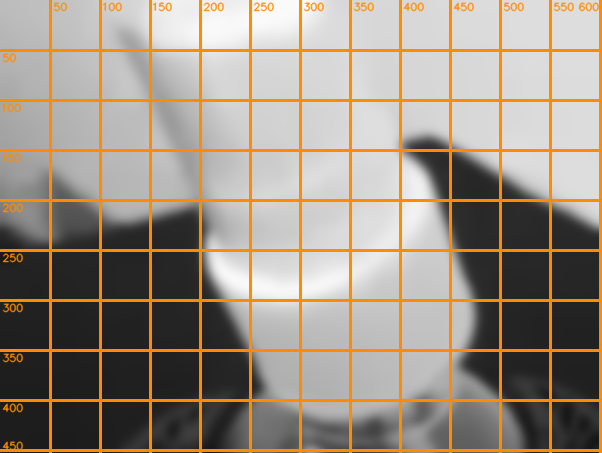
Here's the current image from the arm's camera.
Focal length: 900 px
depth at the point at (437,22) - 49.7 cm
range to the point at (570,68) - 43.6 cm
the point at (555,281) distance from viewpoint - 39.2 cm
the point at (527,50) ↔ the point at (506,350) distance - 17.5 cm
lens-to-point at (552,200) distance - 47.6 cm
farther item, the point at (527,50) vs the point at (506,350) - the point at (527,50)
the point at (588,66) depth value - 42.7 cm
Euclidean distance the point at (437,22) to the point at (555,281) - 17.7 cm
